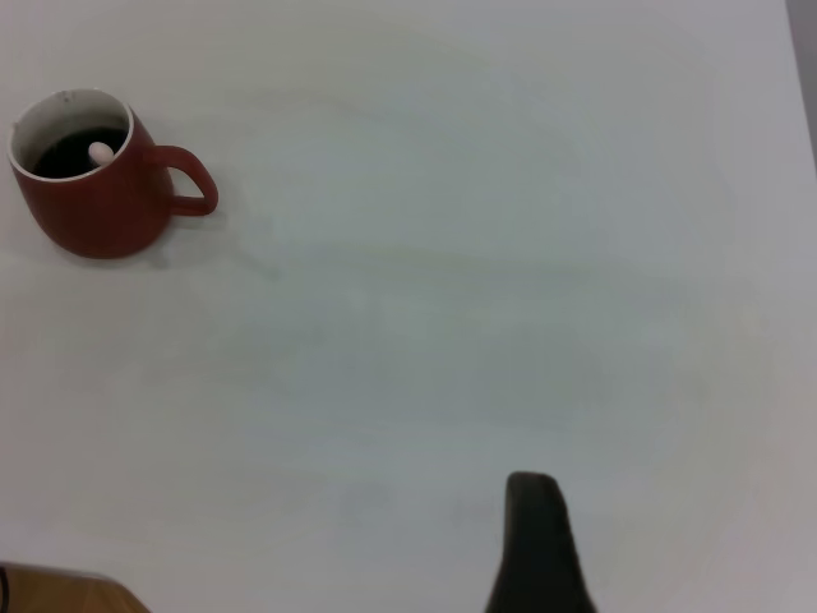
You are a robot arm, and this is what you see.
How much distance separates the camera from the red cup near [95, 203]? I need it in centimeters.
50.4 cm.
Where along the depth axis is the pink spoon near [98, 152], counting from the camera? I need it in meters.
0.525 m.
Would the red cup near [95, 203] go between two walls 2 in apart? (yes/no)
No.
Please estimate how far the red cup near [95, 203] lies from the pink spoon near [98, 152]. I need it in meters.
0.043 m.
